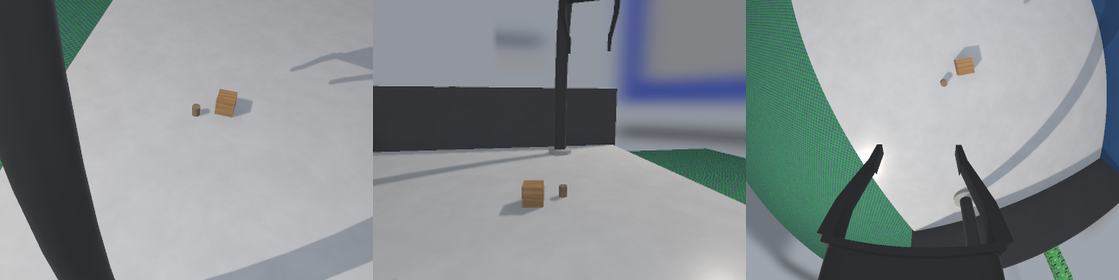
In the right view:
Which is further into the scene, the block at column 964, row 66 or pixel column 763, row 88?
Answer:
Pixel column 763, row 88.
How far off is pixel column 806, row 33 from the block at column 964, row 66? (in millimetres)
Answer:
About 510 millimeters.
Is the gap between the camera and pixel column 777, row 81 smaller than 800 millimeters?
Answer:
No.
